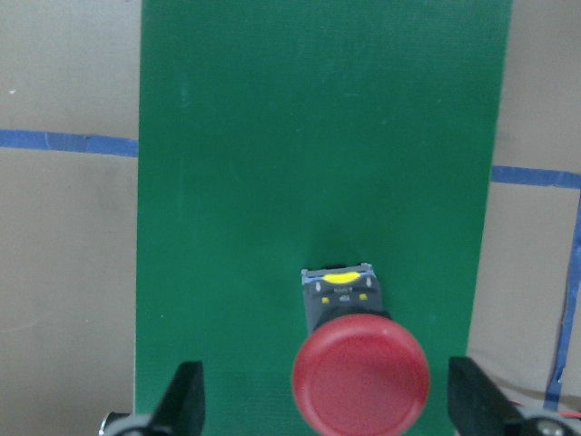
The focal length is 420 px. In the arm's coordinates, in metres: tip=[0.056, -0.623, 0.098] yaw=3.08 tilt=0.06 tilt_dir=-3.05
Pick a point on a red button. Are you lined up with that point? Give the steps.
Red button: at (359, 372)
Where the gripper would land: (323, 370)
Offset right in the picture: about 0.012 m
Offset up in the picture: about 0.003 m
Picture right, in the arm's axes = (cos(yaw), sin(yaw)) = (cos(3.08), sin(3.08)) = (-0.998, 0.062)
Picture up, in the arm's axes = (-sin(yaw), cos(yaw)) = (-0.062, -0.998)
Move = offset right * picture right + offset up * picture up = 0.012 * (-0.998, 0.062) + 0.003 * (-0.062, -0.998) = (-0.012, -0.002) m
Goal = tip + move = (0.056, -0.623) + (-0.012, -0.002) = (0.044, -0.625) m
Distance to move = sqrt((-0.012)^2 + (-0.002)^2) = 0.012 m
Lined up (within 0.02 m)? 0.012 < 0.02, so yes
